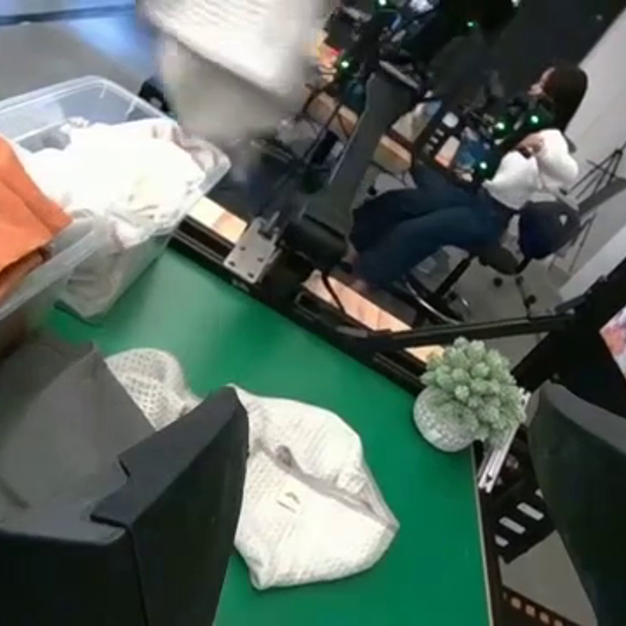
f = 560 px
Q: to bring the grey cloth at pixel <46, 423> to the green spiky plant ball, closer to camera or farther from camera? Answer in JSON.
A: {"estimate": "farther"}
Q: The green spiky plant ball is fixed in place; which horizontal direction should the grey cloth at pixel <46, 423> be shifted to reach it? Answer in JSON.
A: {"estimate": "right"}
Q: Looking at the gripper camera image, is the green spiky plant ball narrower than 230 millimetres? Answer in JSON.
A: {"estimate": true}
